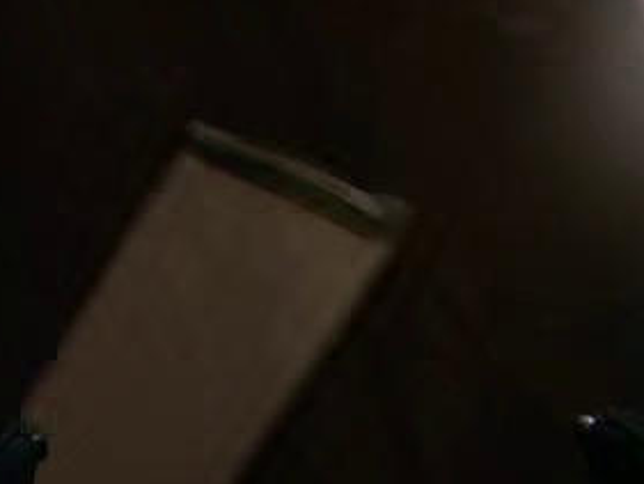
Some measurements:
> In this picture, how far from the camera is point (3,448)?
around 9 cm
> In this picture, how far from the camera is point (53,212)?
around 16 cm
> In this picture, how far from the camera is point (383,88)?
around 16 cm
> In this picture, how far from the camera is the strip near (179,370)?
around 15 cm
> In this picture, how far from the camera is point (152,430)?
around 14 cm
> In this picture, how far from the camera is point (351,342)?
around 14 cm
